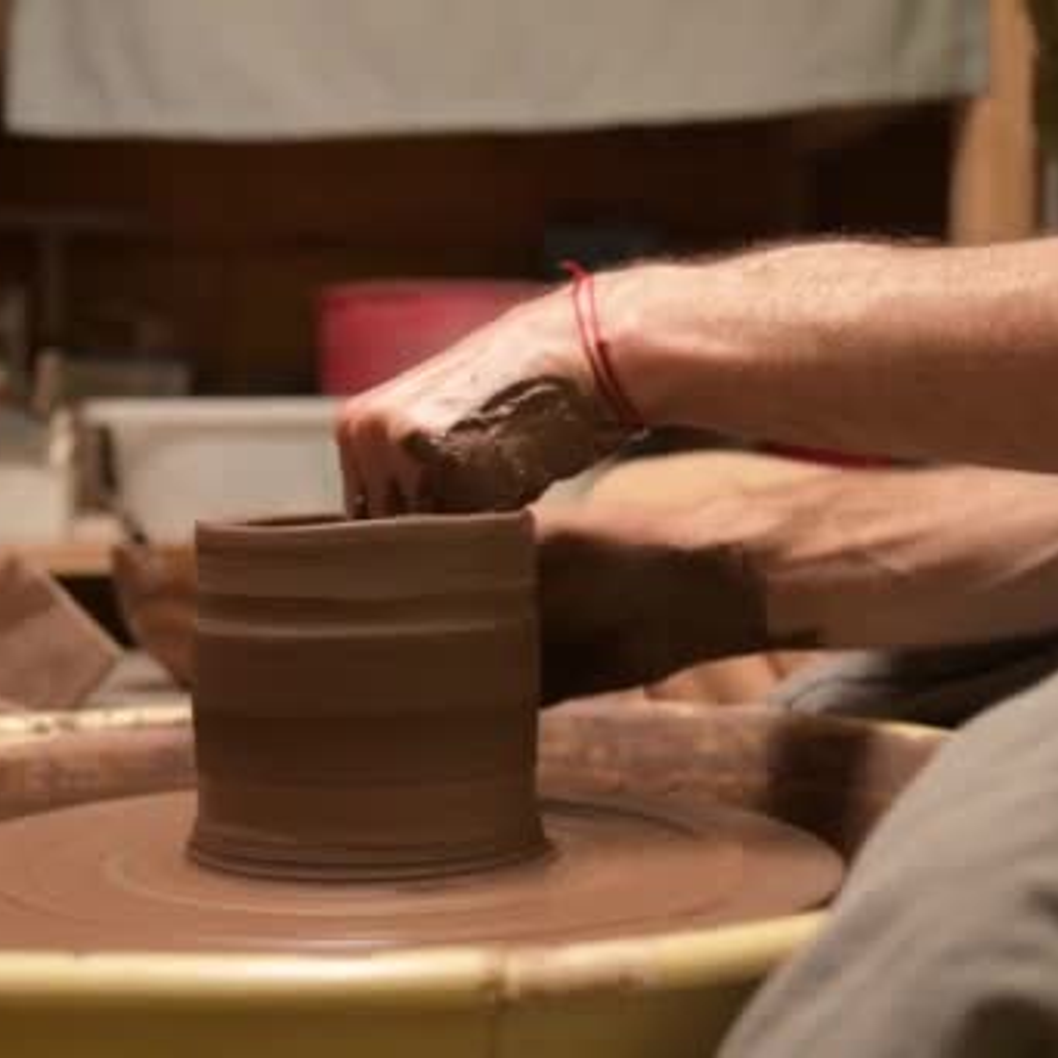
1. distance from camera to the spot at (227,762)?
Close to 39.1in.
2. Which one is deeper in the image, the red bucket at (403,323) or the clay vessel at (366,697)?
That's the red bucket.
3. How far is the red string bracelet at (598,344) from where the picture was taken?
40.0in.
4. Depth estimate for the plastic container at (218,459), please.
The camera is 75.5in from the plastic container at (218,459).
